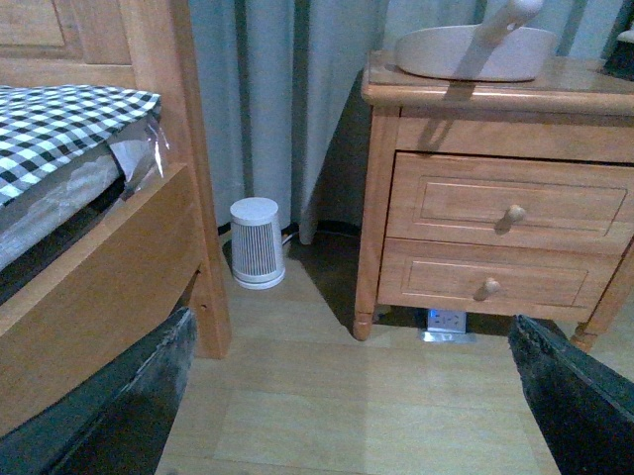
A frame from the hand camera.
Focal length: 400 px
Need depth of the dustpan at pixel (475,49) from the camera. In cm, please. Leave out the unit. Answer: 51.7
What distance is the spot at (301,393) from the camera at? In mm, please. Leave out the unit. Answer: 716
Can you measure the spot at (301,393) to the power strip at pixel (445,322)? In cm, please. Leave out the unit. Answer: 32.8
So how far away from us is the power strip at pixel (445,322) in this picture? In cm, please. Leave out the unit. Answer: 81.5
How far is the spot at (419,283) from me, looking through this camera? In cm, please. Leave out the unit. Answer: 70.4
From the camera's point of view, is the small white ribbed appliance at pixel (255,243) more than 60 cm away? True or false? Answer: True.
